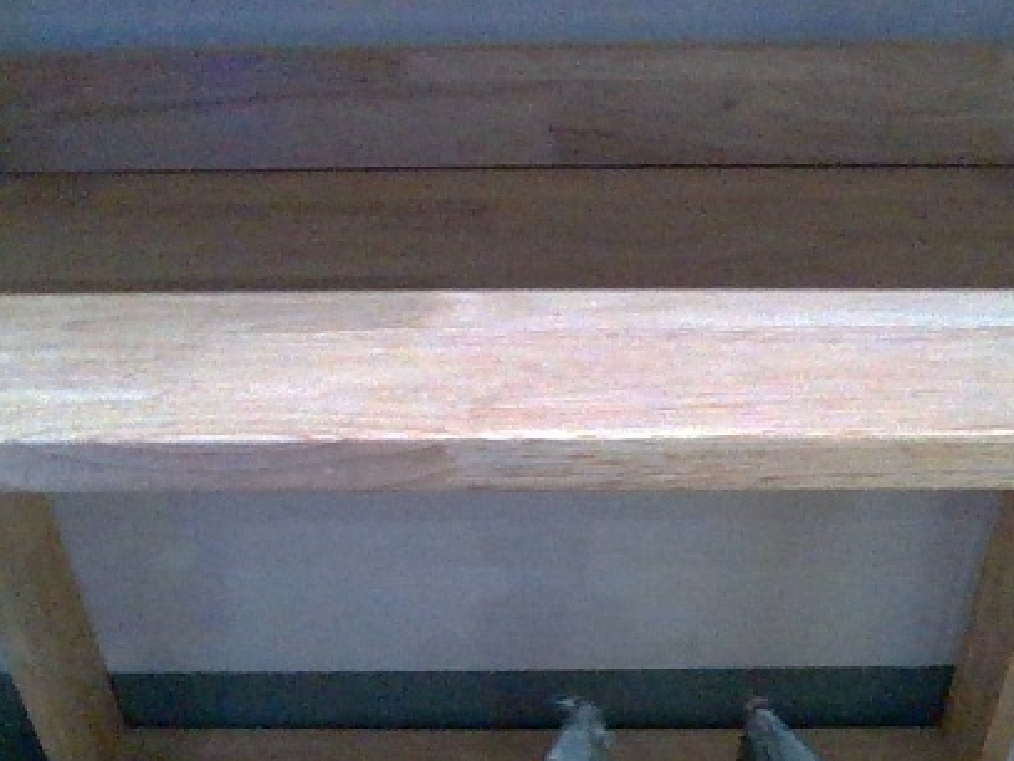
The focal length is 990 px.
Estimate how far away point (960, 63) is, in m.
0.495
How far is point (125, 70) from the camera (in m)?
0.494
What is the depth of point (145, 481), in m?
0.279
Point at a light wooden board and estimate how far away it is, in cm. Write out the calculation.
Pixel: (878, 103)
Edge pixels: (495, 49), (496, 166)
Size in pixels = sqrt((496 - 495)^2 + (166 - 49)^2) = 117 px
Real size: about 5.6 cm
Depth = focal length * real size / size in pixels = 990 * 5.6 / 117 = 47.4 cm
